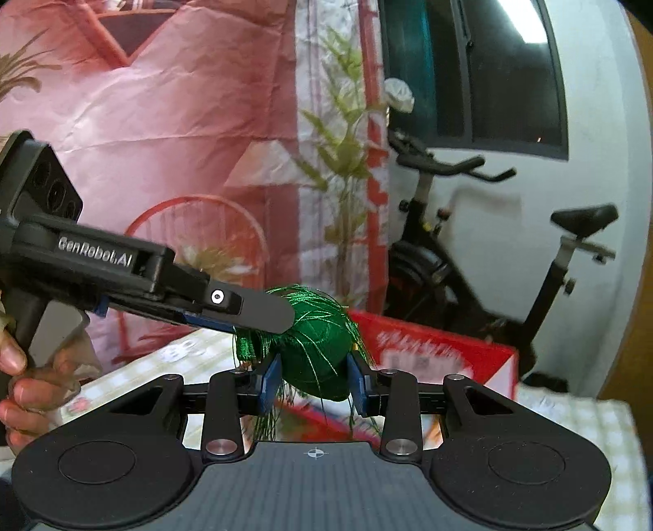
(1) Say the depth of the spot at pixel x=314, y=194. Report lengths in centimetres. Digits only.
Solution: 90.5
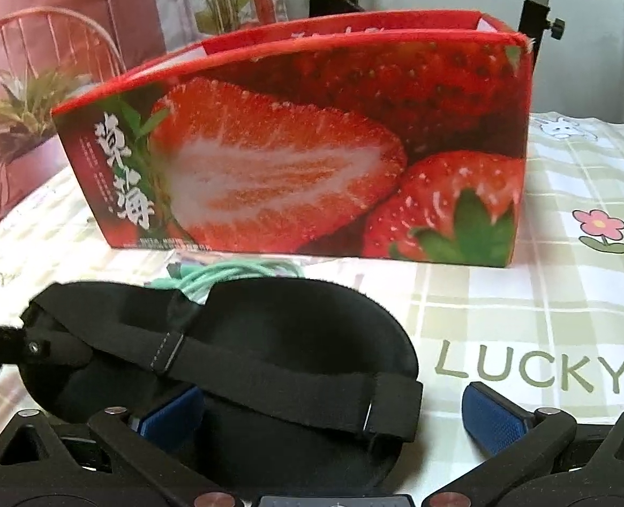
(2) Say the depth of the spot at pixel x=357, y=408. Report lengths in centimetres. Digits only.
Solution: 11.6
